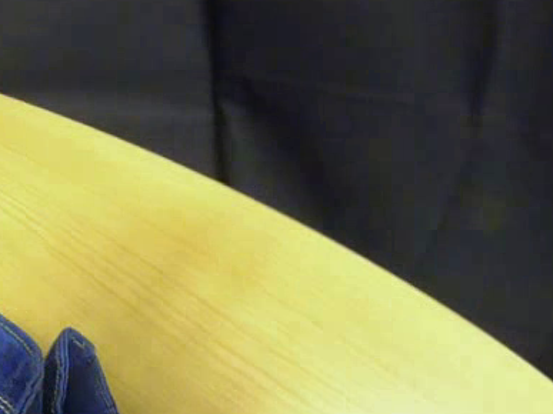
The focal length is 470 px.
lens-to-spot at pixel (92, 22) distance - 33.0 cm
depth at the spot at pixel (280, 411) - 19.5 cm
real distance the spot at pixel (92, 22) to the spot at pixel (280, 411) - 33.9 cm
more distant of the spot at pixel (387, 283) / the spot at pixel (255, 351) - the spot at pixel (387, 283)
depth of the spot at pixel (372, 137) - 43.3 cm
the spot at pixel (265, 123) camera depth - 47.5 cm
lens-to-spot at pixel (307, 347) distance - 22.2 cm
